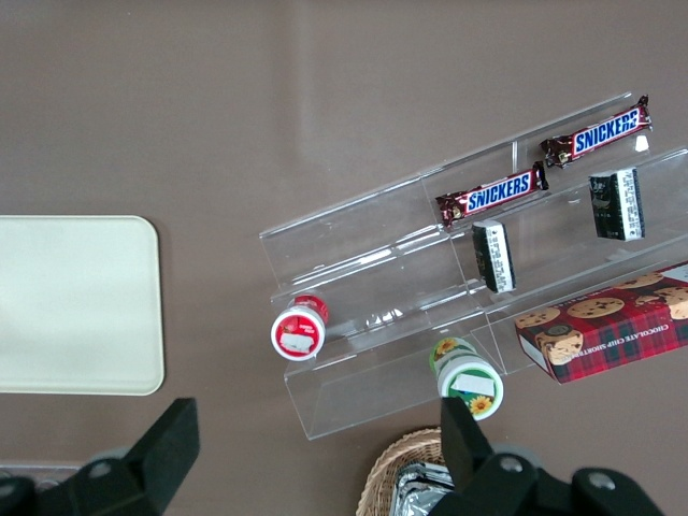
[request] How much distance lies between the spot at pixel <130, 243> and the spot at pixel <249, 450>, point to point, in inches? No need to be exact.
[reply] 13 inches
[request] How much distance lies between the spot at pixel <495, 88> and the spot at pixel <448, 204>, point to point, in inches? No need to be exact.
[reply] 7 inches
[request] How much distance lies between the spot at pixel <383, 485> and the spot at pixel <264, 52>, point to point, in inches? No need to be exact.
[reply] 24 inches
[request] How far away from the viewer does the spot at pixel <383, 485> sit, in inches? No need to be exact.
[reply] 24 inches
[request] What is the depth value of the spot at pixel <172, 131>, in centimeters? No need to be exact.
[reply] 57 centimeters
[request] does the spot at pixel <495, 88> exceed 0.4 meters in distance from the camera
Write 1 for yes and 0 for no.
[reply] 1
